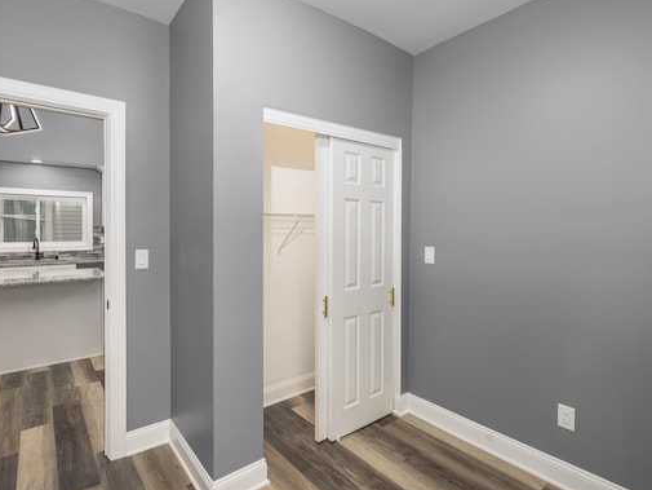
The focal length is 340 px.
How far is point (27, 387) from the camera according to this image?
312cm

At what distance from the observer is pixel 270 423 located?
8.58 feet

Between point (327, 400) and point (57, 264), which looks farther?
point (57, 264)

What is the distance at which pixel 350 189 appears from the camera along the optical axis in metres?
2.43

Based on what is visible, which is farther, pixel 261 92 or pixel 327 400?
pixel 327 400

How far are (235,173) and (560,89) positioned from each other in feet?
6.32

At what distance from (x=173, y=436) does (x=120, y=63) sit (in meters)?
2.42

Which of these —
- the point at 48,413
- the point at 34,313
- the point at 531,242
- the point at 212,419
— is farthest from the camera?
the point at 34,313

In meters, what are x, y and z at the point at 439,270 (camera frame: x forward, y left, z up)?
(2.67, -0.86, -0.19)

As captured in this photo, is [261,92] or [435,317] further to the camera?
[435,317]

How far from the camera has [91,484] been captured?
191cm

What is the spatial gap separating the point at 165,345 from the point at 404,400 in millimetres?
1883

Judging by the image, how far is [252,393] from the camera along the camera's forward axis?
1955 millimetres

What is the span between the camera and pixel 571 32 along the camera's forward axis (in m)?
1.98

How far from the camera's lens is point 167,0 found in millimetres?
2027

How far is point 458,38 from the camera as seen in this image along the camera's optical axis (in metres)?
2.50

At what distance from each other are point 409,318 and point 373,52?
2.06 m

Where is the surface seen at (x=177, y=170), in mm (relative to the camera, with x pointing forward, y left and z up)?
(2166, 957, 481)

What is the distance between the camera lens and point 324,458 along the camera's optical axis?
2228mm

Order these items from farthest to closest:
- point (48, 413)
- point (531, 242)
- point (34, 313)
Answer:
point (34, 313), point (48, 413), point (531, 242)

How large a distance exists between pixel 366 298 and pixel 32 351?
3.59 meters

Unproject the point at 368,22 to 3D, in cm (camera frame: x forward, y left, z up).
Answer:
(233, -28, 151)

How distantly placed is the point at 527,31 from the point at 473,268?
60.0 inches
